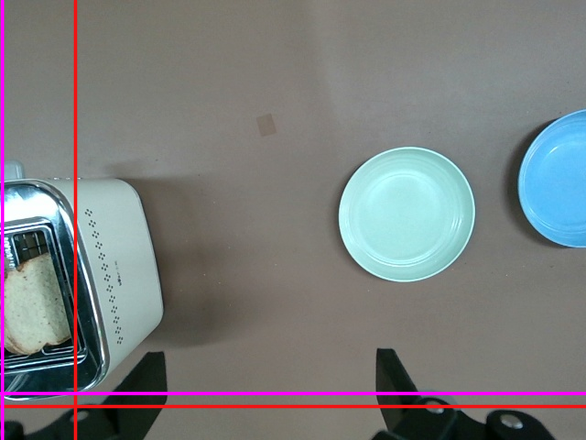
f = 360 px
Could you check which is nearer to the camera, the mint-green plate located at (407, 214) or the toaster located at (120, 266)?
toaster
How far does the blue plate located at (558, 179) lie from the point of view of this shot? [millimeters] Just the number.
521
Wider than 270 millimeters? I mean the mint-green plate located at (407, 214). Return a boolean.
False
